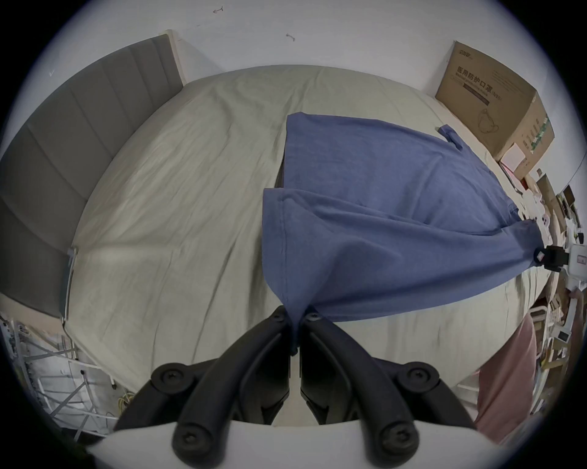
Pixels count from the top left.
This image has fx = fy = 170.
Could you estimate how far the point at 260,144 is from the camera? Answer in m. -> 0.286 m
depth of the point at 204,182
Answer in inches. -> 9.9 in
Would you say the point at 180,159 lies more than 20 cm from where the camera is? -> Yes
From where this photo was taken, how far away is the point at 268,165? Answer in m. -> 0.259 m
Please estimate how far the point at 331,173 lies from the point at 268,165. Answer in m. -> 0.101 m
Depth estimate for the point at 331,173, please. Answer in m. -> 0.232 m
